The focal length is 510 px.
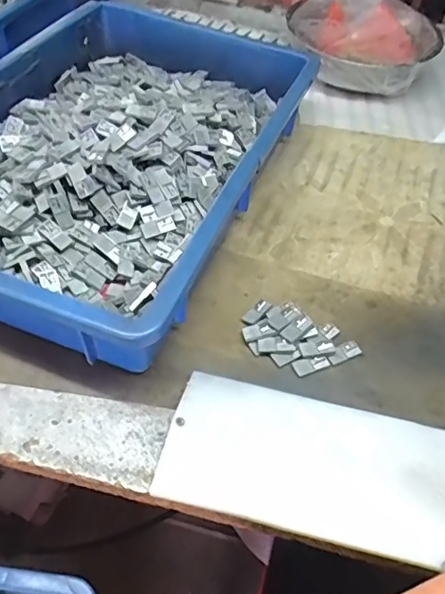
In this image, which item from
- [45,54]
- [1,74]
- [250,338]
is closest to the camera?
[250,338]

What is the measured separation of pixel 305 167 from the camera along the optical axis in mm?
576

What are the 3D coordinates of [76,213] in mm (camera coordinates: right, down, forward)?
(-125, -71, 442)

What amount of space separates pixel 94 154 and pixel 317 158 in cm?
26.6

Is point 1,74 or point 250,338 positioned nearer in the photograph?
point 250,338

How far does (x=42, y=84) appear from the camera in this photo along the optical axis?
58.3 cm

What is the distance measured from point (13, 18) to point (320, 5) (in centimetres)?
39.4

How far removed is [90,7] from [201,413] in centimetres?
52.7

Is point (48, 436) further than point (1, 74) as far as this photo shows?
No

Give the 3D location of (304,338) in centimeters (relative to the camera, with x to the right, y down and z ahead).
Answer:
(6.7, 3.4, 41.6)

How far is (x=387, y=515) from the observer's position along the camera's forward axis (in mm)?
331

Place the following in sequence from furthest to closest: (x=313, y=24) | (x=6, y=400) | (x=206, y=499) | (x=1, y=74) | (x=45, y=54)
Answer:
(x=313, y=24)
(x=45, y=54)
(x=1, y=74)
(x=6, y=400)
(x=206, y=499)

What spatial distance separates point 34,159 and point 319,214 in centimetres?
27.5

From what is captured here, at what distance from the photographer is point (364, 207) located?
535 mm

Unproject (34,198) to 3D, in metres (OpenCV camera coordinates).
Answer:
(-0.157, -0.082, 0.433)

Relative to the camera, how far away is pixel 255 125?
21.63 inches

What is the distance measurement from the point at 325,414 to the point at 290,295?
0.402 feet

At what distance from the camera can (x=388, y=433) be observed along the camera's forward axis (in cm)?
36.2

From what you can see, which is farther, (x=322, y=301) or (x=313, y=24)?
(x=313, y=24)

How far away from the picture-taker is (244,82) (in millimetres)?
622

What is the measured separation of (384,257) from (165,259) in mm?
211

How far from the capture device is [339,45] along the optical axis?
0.70 metres

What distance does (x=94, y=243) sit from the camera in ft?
1.43
